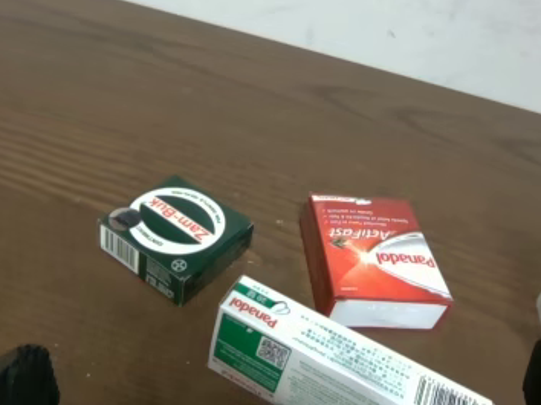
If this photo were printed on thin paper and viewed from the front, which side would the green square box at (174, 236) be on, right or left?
left
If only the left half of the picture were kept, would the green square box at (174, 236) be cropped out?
no
